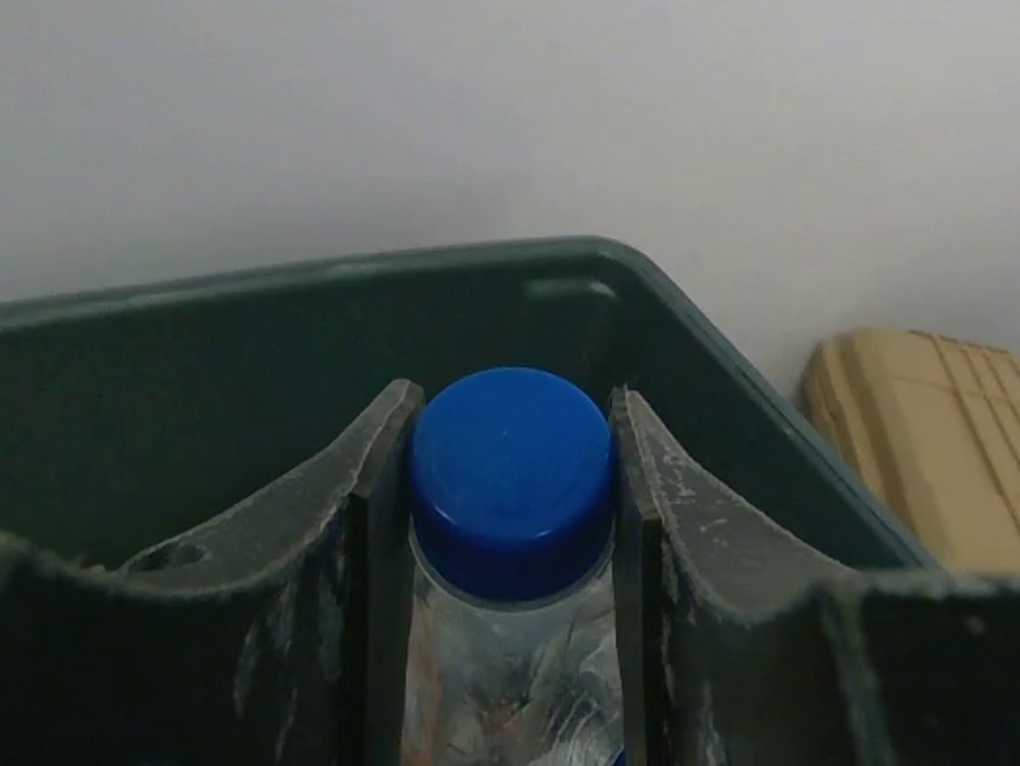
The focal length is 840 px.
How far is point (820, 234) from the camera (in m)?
0.50
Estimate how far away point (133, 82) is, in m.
0.25
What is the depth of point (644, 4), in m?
0.34
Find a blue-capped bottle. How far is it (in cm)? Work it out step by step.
Position in the image: (511, 650)
Edges: (418, 566), (609, 566)
Span in pixels = 609 − 418 = 191 px
Physical span ≈ 2.7 cm
Distance = focal length × physical span ÷ span in pixels = 840 × 2.7 ÷ 191 = 11.9 cm
